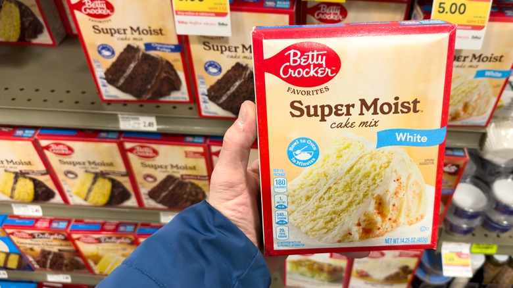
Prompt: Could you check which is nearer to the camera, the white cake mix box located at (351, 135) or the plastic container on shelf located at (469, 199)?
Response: the white cake mix box

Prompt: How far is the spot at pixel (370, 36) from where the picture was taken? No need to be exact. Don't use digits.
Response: forty-seven centimetres

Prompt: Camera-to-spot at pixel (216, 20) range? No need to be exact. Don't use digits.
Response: sixty-one centimetres

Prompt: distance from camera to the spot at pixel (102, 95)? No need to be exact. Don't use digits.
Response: seventy-three centimetres

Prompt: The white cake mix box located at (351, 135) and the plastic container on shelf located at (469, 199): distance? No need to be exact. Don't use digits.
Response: forty-one centimetres

